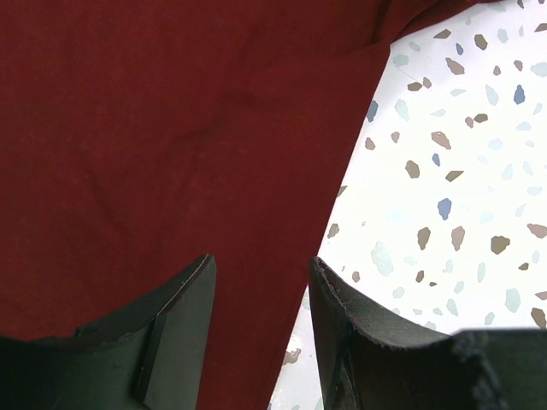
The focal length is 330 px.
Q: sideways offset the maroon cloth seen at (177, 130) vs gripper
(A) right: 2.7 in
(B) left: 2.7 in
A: (B) left: 2.7 in
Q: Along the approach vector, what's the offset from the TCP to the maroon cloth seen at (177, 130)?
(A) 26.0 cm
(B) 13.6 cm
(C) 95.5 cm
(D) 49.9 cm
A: (B) 13.6 cm
